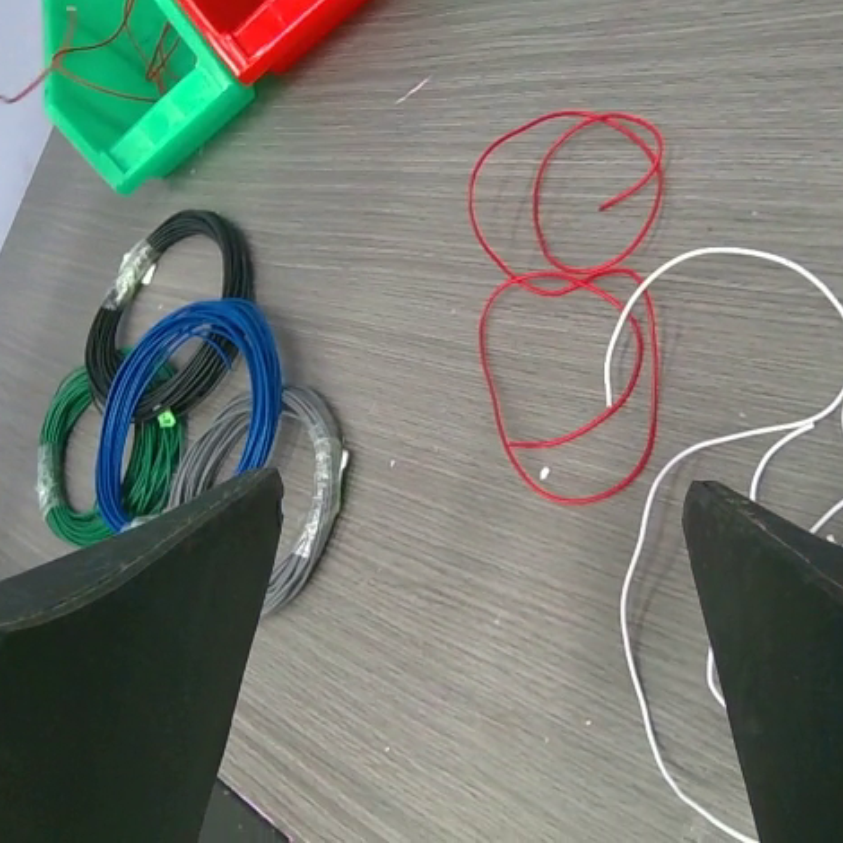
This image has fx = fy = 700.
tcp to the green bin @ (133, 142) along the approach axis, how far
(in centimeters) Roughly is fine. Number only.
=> 35
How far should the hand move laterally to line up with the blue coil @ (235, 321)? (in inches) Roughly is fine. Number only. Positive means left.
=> 5
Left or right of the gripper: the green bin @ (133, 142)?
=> left
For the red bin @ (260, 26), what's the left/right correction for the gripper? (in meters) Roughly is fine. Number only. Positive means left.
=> 0.14
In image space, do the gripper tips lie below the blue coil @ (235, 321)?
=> yes
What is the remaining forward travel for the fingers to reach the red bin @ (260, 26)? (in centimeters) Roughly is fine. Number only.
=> 36
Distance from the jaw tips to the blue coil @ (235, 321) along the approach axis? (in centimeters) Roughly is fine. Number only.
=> 20
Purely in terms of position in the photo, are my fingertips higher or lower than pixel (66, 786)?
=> higher
